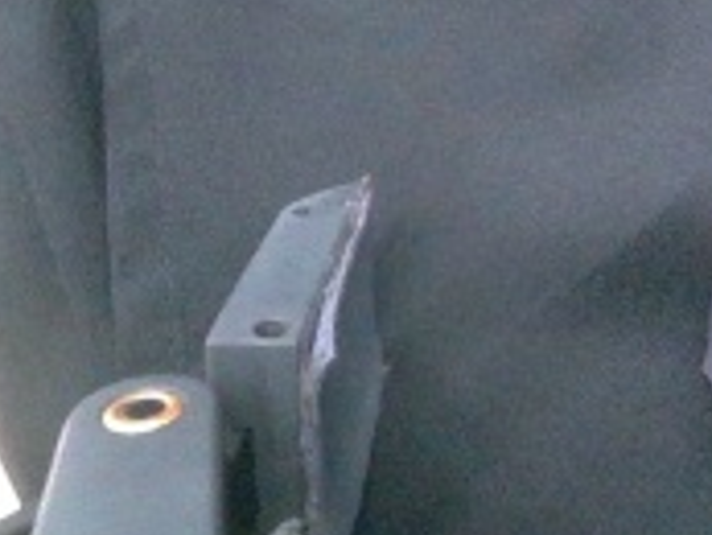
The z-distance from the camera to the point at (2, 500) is 0.105 meters.
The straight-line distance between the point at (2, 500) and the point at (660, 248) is 0.083 meters.
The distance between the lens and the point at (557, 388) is 0.108 meters.
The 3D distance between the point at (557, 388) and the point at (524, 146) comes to 0.036 meters.
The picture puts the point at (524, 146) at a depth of 0.125 meters.
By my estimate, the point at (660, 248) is 0.114 meters from the camera.
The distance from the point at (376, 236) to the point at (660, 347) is 0.040 meters.
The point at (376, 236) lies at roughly 0.123 meters from the camera.
